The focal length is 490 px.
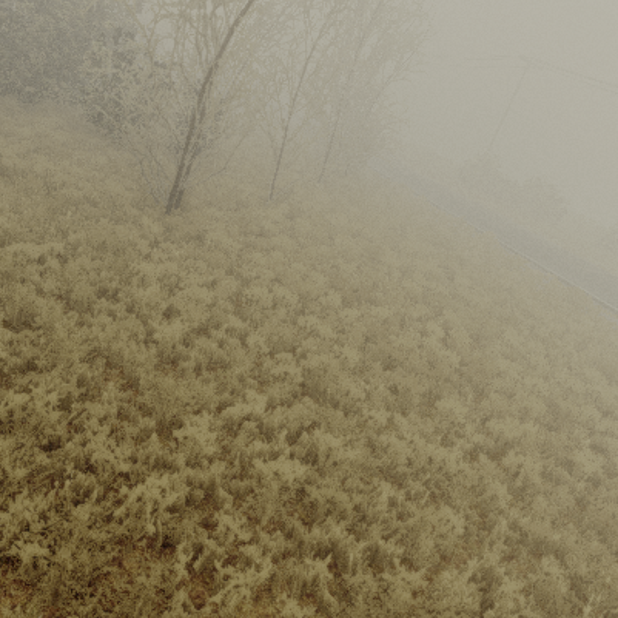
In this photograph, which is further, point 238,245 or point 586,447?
point 238,245

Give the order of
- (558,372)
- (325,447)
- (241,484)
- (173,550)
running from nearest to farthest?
1. (173,550)
2. (241,484)
3. (325,447)
4. (558,372)

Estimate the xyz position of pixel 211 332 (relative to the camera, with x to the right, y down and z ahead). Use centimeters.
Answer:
(-168, 35, 885)

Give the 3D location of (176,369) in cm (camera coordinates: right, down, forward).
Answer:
(-208, 90, 808)

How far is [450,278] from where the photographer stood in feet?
54.9

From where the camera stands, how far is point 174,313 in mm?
8810

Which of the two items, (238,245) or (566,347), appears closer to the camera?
(238,245)

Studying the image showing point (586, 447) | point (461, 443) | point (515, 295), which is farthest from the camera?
point (515, 295)

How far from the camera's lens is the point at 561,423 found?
9633 mm

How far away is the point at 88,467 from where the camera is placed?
6025mm

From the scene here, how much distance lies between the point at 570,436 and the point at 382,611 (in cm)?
620

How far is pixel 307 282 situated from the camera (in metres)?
11.0

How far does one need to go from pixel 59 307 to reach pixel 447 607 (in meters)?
6.41

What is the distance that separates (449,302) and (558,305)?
6.62 meters

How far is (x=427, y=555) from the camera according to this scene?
19.6 feet

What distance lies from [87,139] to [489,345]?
15.2m

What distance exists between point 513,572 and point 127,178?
13.2 m

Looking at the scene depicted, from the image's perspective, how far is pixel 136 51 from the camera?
661 inches

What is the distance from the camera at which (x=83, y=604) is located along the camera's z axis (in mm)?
4709

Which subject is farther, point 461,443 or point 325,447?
point 461,443

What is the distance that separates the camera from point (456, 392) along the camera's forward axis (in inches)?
390
